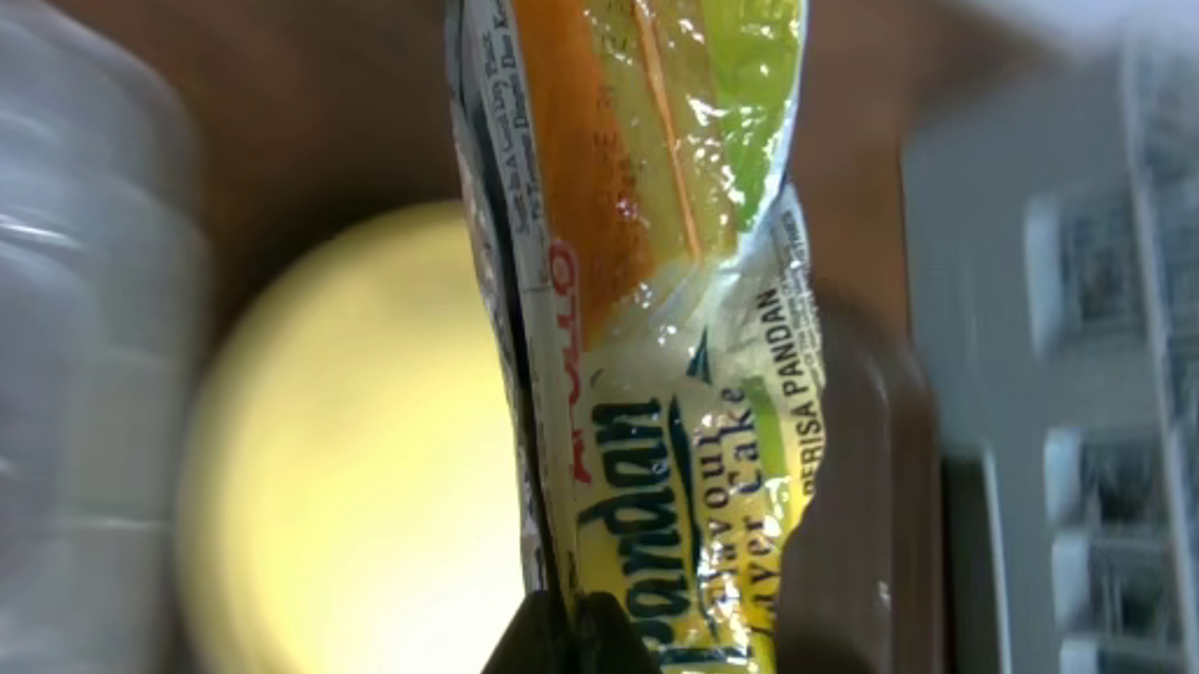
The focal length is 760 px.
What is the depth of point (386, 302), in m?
0.24
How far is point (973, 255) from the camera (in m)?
0.34
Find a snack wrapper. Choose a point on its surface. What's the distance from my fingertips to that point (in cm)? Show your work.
Where the fingertips would meet: pixel (553, 631), depth ≈ 9.5 cm
Snack wrapper: pixel (626, 43), depth ≈ 9.6 cm
Forward = object depth - fingertip depth = 9.6 - 9.5 = 0.1 cm
Right of the fingertips ≈ 0.9 cm
Down from the fingertips ≈ -7.4 cm
Straight-line distance = √(forward² + right² + down²) = √(0.1² + 0.9² + (-7.4)²) = 7.5 cm
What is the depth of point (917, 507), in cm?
34.0
